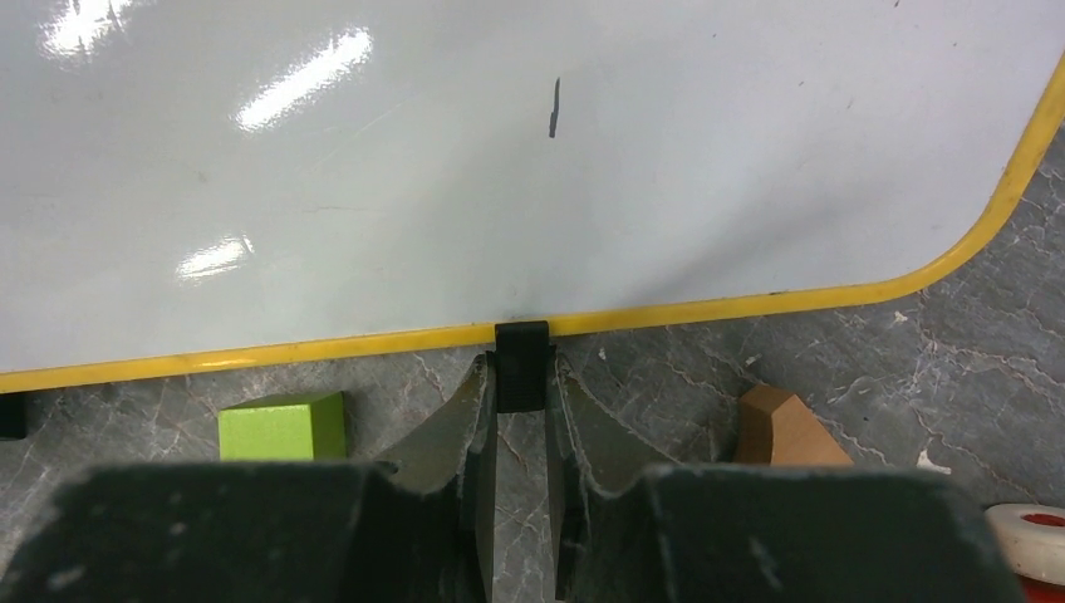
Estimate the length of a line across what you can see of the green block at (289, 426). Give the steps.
True size ≈ 3.3 cm
Edge pixels: (219, 429), (346, 425)
Size in pixels = √((346 - 219)² + (429 - 425)²) = 127 px
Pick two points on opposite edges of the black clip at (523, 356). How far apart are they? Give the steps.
True size ≈ 2.5 cm
Edge pixels: (523, 322), (523, 411)
Size in pixels = 411 - 322 = 89 px
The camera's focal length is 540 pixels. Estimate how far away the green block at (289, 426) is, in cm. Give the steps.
Depth = focal length · true size / size in pixels = 540 · 3.3 / 127 = 14.0 cm
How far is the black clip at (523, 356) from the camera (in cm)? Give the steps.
Depth = focal length · true size / size in pixels = 540 · 2.5 / 89 = 15.2 cm
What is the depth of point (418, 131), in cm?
15.5
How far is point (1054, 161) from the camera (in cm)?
16.7
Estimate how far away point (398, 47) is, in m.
0.153
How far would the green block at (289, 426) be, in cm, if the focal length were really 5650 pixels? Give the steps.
Depth = focal length · true size / size in pixels = 5650 · 3.3 / 127 = 146.8 cm
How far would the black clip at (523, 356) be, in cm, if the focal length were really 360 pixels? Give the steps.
Depth = focal length · true size / size in pixels = 360 · 2.5 / 89 = 10.1 cm
